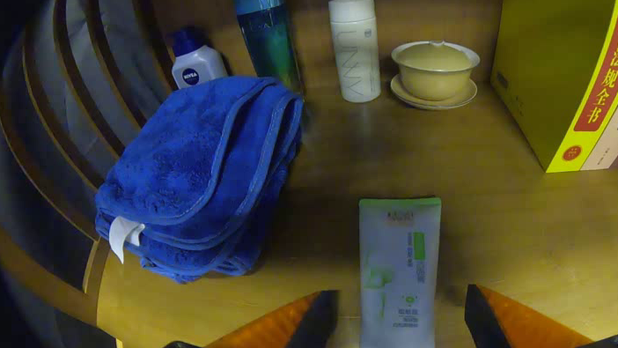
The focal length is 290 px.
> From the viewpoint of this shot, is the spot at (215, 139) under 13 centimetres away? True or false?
False
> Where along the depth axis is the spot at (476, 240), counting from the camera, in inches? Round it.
7 inches
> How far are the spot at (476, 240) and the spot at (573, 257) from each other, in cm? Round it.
8 centimetres
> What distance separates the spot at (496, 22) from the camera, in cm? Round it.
25 centimetres
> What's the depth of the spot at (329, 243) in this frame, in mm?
209 millimetres
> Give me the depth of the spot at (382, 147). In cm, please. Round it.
27 centimetres
